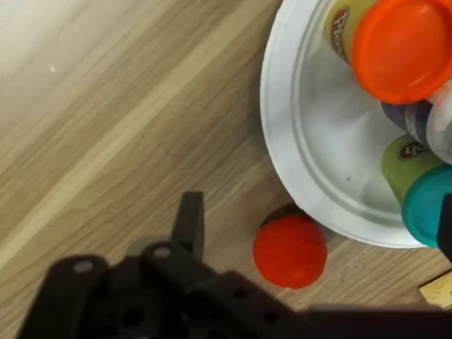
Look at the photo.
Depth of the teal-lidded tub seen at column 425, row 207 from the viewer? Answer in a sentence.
Along the camera's viewing axis, the teal-lidded tub seen at column 425, row 207 is 229 millimeters out.
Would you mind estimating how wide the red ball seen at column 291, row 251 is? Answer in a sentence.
In reality, the red ball seen at column 291, row 251 is 45 millimeters wide.
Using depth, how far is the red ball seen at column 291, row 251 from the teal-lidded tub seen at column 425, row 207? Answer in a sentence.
The distance of the red ball seen at column 291, row 251 from the teal-lidded tub seen at column 425, row 207 is about 75 millimeters.
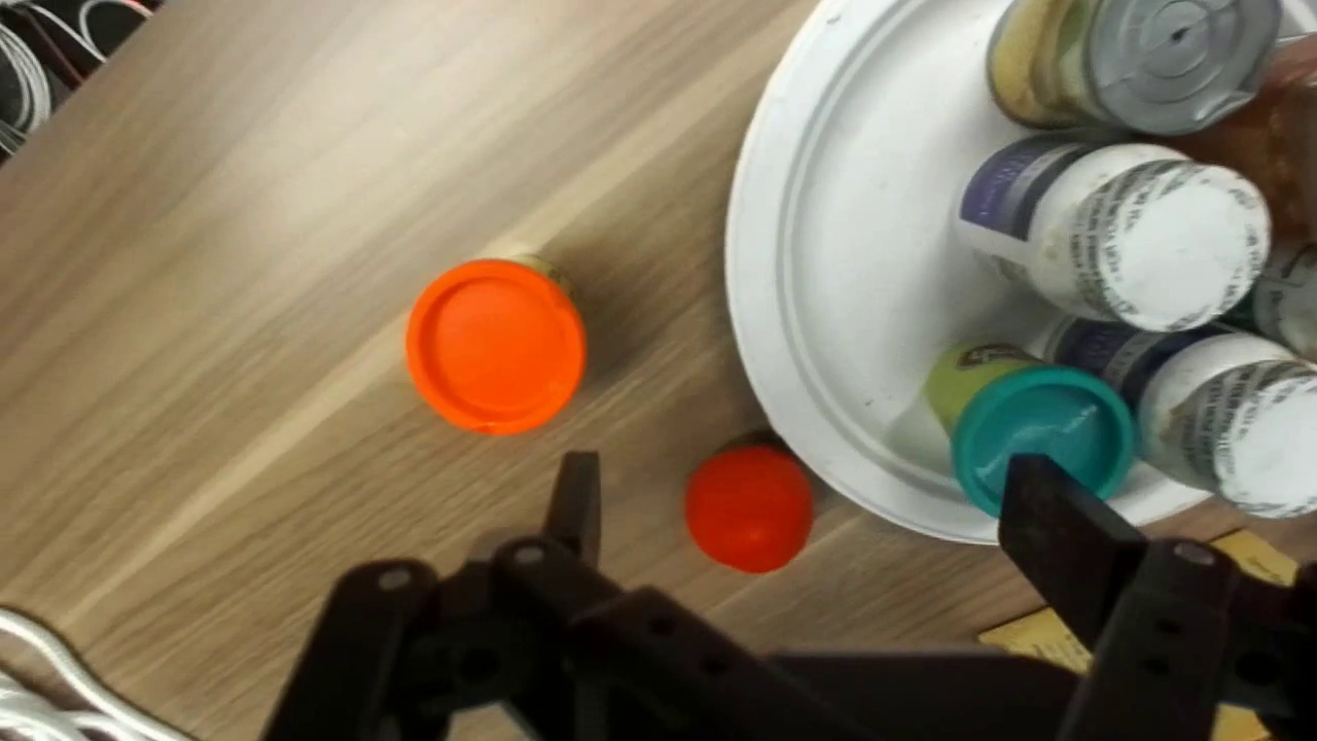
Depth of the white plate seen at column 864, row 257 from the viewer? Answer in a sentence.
Along the camera's viewing axis, the white plate seen at column 864, row 257 is 257 millimeters out.
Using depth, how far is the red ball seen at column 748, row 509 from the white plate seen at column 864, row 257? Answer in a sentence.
The distance of the red ball seen at column 748, row 509 from the white plate seen at column 864, row 257 is about 94 millimeters.
